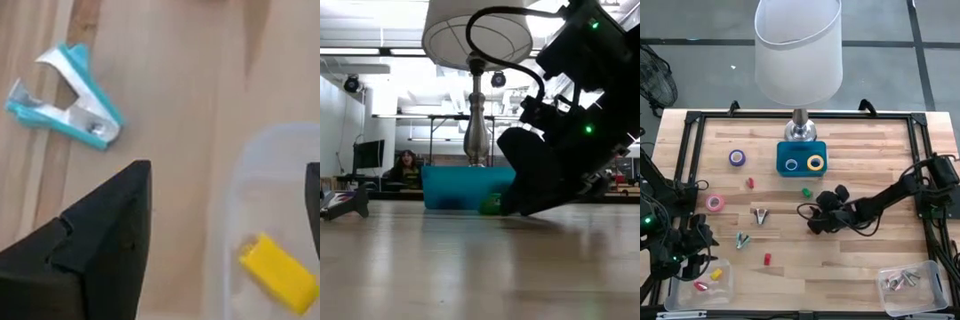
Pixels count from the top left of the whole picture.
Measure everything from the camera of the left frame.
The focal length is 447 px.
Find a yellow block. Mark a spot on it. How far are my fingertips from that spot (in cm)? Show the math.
Where the fingertips would meet: at (228, 186), depth ~ 11.0 cm
Yellow block: at (278, 272), depth ~ 21.3 cm
Forward = object depth - fingertip depth = 21.3 - 11.0 = 10.3 cm
Right of the fingertips ~ 3.3 cm
Down from the fingertips ~ 6.0 cm
Distance = sqrt(forward**2 + right**2 + down**2) = sqrt(10.3**2 + 3.3**2 + 6.0**2) = 12.4 cm
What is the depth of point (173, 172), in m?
0.241
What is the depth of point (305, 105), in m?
0.264
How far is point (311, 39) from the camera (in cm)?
27.5
